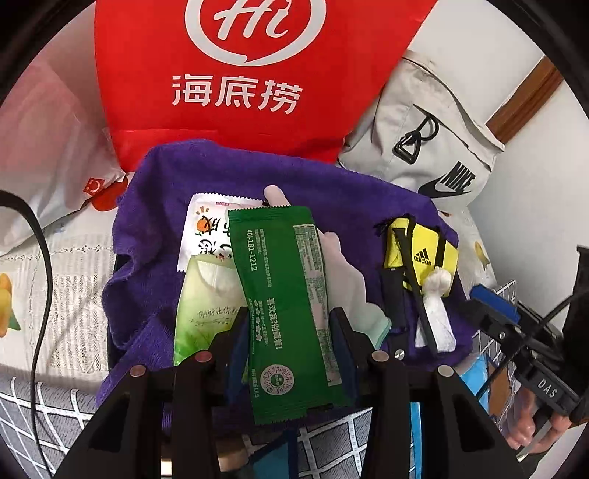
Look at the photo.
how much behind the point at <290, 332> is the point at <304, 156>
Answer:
Approx. 8.7 centimeters
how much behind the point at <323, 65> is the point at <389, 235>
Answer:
Approx. 9.6 centimeters
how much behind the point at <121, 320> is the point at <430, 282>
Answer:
Approx. 9.2 centimeters
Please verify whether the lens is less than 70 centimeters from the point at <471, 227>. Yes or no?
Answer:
Yes
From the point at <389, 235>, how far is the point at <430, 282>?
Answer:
Approx. 6.4 centimeters
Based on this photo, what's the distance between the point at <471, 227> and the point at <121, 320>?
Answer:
Approx. 57.0 centimeters
